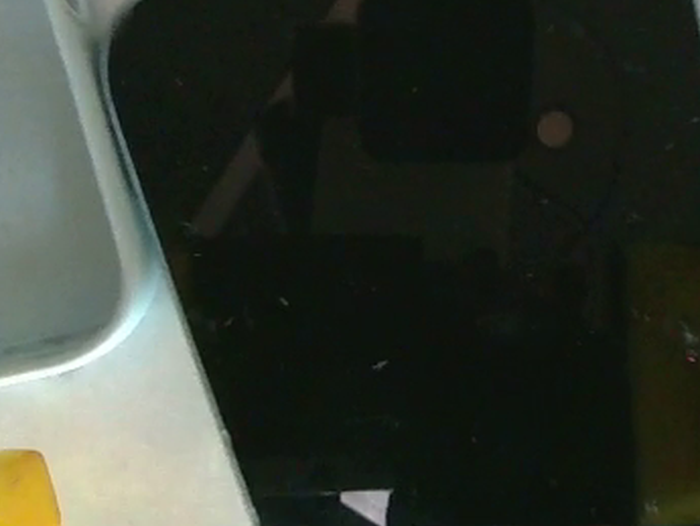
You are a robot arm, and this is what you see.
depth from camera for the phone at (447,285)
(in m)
Roughly 0.099 metres from the viewpoint.
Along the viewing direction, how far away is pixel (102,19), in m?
Around 0.103 metres.
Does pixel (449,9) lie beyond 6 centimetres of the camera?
yes
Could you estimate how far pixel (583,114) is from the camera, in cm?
Its depth is about 9.3 centimetres.
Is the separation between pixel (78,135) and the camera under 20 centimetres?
yes
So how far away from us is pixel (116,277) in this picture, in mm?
Looks like 109 millimetres.
